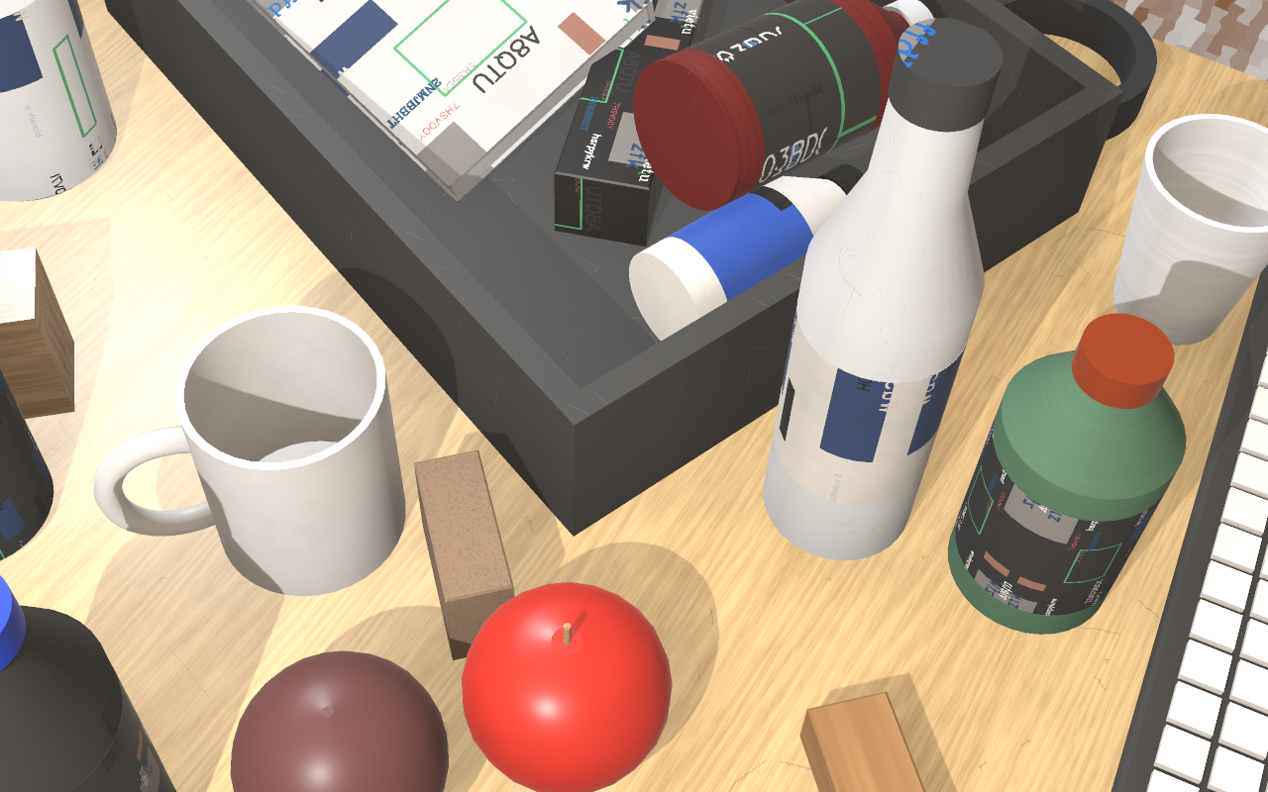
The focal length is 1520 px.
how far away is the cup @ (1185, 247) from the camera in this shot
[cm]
62.1 cm
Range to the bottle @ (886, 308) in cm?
48.6 cm
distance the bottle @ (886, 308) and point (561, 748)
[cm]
17.7 cm
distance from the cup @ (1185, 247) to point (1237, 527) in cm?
11.5 cm
